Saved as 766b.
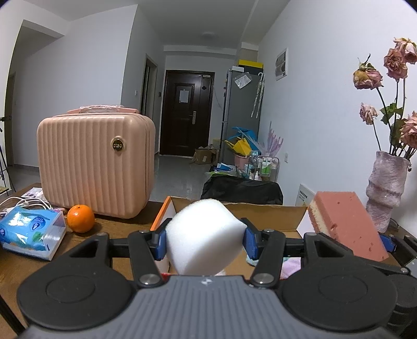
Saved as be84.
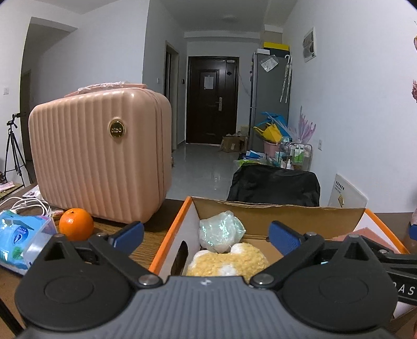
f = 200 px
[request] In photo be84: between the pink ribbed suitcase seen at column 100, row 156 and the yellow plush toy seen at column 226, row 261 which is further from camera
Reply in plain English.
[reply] The farther one is the pink ribbed suitcase.
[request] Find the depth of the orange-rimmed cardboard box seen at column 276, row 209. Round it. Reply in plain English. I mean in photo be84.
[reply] 29 cm.
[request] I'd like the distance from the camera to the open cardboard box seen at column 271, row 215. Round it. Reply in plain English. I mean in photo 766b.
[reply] The camera is 42 cm from the open cardboard box seen at column 271, row 215.
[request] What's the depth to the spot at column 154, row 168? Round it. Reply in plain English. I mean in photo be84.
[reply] The spot at column 154, row 168 sits about 31 cm away.
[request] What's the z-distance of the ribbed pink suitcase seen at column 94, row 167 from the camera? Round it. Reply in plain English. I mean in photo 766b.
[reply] The depth is 37 cm.
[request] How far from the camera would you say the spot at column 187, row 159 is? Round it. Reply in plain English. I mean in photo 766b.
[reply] That's 454 cm.
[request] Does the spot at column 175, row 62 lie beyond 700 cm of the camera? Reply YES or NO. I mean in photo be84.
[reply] NO.
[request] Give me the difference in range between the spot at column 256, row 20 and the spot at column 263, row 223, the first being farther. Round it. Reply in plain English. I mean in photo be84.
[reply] The spot at column 256, row 20 is farther by 257 cm.
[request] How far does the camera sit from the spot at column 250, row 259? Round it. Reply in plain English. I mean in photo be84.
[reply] It's 20 cm away.
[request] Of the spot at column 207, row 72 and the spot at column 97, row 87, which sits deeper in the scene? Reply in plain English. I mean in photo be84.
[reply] The spot at column 207, row 72, it's more distant.
